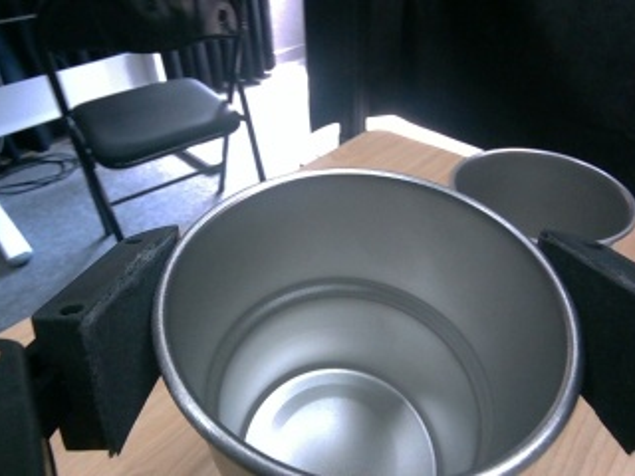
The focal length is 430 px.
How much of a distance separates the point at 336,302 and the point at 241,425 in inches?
1.66

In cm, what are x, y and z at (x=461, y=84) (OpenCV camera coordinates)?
(46.2, -49.4, 138.0)

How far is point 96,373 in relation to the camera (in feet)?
0.216

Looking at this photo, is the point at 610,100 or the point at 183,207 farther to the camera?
the point at 183,207

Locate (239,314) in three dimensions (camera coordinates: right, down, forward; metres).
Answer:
(-0.020, 0.019, 0.108)

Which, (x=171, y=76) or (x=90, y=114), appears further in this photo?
(x=171, y=76)

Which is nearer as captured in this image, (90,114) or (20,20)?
(90,114)

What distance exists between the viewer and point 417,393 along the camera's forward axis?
0.121 meters

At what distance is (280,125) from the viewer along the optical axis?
2.025m

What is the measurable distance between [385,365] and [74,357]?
8.8 centimetres

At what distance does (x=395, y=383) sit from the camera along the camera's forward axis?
0.126 meters

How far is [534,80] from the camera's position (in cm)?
119.3

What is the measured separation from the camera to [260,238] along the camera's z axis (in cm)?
10.6

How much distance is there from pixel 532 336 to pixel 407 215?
0.131 ft

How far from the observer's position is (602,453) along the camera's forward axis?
0.874 feet

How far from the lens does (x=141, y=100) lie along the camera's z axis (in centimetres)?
116.6

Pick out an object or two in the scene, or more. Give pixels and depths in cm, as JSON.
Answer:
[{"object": "steel cup", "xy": [362, 328], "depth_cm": 12.8}]

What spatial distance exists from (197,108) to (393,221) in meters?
1.100
